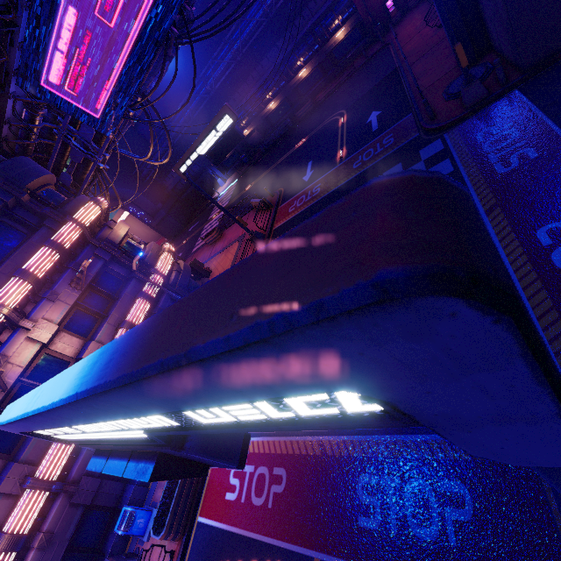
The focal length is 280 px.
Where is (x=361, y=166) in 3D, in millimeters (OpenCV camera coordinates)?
(4711, -6595, 16297)

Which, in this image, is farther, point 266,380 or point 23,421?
point 23,421

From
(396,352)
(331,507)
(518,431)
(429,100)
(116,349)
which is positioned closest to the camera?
(396,352)

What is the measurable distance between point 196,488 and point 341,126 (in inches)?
969

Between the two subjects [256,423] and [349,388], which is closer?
[349,388]

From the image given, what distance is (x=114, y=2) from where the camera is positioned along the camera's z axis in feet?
37.6

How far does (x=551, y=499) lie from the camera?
490 cm

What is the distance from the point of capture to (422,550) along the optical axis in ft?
18.6

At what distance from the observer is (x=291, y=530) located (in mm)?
7699

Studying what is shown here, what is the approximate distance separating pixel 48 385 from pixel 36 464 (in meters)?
13.4

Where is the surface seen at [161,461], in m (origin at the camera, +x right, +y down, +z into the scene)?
(-1.02, 1.55, 2.41)

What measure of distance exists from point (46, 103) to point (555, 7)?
76.9 feet

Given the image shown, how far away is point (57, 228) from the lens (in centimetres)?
1407

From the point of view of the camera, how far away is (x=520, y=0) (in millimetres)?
9484

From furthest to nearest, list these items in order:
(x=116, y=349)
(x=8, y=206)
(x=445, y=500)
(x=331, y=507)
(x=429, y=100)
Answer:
(x=429, y=100) > (x=8, y=206) > (x=331, y=507) > (x=445, y=500) > (x=116, y=349)

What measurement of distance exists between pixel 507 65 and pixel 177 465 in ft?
58.4

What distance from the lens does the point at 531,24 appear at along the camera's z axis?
9875 mm

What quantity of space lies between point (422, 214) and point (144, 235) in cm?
5912

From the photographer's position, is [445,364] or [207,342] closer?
[445,364]

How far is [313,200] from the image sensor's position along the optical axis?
60.2 ft

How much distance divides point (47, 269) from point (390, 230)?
16460mm

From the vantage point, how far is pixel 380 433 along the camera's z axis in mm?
7477

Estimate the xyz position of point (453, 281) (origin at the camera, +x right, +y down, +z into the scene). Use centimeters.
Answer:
(20, 0, 33)
